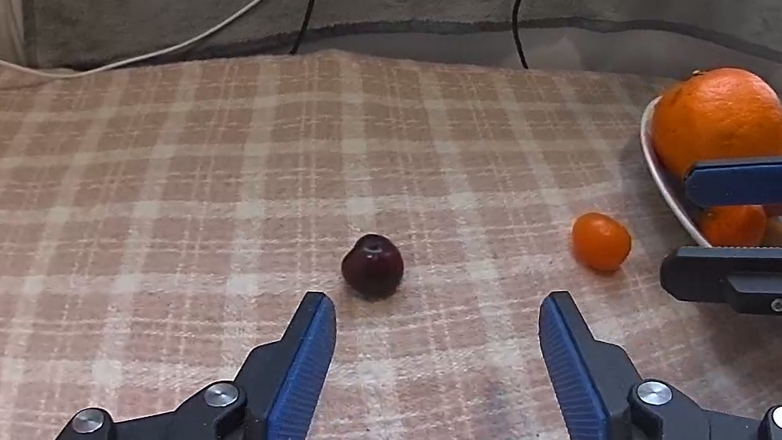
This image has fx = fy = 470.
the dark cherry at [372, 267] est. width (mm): 22
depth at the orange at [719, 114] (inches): 7
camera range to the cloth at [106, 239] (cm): 16
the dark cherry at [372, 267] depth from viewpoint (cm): 17
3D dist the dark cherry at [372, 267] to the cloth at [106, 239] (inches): 5
